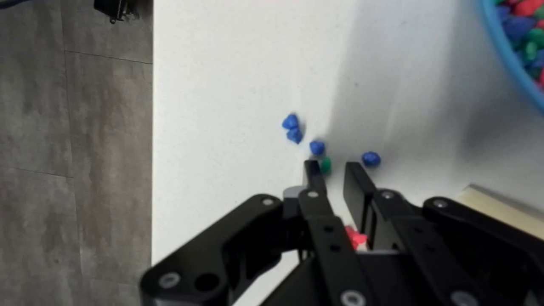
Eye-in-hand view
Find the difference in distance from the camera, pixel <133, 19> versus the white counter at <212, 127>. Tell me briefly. 79.3 cm more distance.
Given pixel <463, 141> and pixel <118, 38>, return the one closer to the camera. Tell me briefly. Pixel <463, 141>, by the look of it.
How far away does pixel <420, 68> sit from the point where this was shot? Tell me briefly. About 15.2 cm.
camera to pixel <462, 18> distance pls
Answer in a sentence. I'd estimate 14.3 cm.
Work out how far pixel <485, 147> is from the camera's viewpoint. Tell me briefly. 16.2 cm or so.
